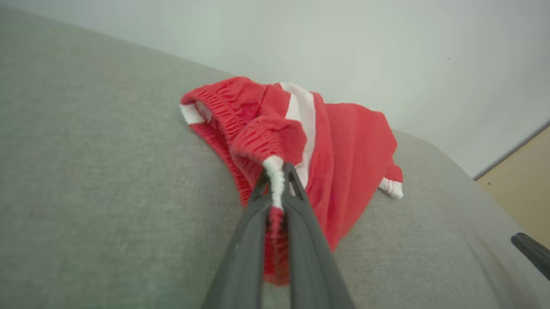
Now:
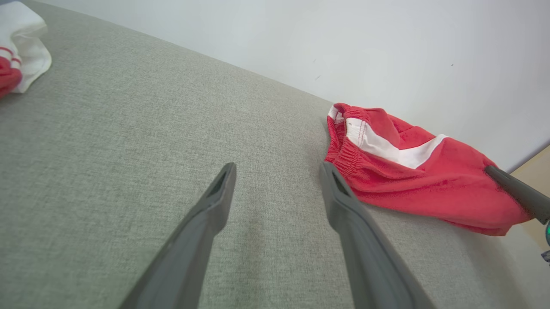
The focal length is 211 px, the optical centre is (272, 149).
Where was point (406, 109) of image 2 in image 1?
[396, 108]
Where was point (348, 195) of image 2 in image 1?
on the gripper
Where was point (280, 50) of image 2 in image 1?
[260, 43]
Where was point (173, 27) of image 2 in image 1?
[125, 13]
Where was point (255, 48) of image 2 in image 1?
[229, 40]
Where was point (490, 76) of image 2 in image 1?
[481, 73]
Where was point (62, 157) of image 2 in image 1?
out of view
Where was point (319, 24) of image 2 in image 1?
[304, 13]
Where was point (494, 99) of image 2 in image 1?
[482, 97]
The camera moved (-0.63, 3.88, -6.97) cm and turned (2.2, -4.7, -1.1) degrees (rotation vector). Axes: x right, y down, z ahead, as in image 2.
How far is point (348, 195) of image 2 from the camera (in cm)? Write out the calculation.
Match in image 1: it moves with the camera, so can't triangulate
Depth by eye ≈ 8.2 cm
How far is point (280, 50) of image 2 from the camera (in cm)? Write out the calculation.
Match in image 1: (260, 43)
Lens distortion: small
With the camera's turn undone = (260, 43) rotated by (-2.2, 4.7, 1.1) degrees = (279, 53)
Parallax in y = 53 - 50 = 3 px, too small to triangulate
Depth by eye ≈ 51.4 cm
